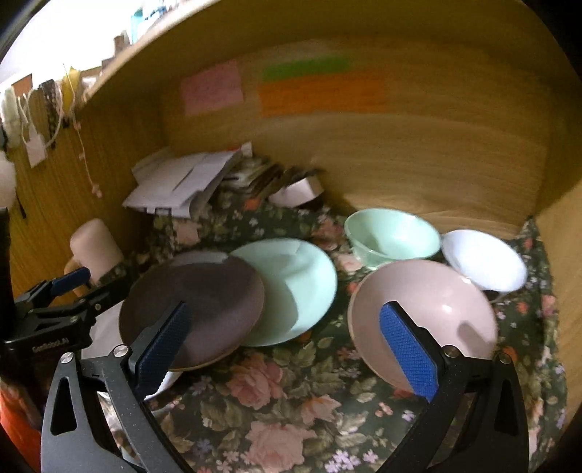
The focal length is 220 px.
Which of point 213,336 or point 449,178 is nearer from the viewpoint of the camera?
point 213,336

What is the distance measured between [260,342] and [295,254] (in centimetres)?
15.0

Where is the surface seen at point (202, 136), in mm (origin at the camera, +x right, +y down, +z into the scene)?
(-174, -219, 412)

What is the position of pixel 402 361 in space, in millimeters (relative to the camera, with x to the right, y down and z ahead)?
(50, 51, 76)

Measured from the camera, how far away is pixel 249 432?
14.9cm

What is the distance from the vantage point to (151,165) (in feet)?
1.344

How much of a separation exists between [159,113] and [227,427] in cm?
58.2

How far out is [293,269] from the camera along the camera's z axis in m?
0.321

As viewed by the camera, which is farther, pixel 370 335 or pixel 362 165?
pixel 362 165

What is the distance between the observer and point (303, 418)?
0.158m

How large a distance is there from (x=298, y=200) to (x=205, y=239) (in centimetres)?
16.3

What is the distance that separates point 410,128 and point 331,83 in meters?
0.135

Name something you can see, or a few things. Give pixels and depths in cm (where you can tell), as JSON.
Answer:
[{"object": "floral cloth", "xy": [291, 393], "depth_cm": 18.2}, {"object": "white bowl", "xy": [483, 260]}, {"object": "pink bowl", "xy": [429, 316], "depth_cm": 20.9}, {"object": "wooden alcove", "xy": [419, 152], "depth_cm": 28.2}, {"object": "brown plate", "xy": [196, 305], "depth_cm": 27.5}, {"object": "mint green bowl", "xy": [393, 236], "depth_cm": 33.8}]

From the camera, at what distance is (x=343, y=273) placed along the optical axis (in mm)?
302

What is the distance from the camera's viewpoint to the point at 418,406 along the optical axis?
0.138 meters

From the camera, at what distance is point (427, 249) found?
0.274 metres

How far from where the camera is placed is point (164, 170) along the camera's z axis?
1.225ft

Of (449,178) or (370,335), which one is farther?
(449,178)
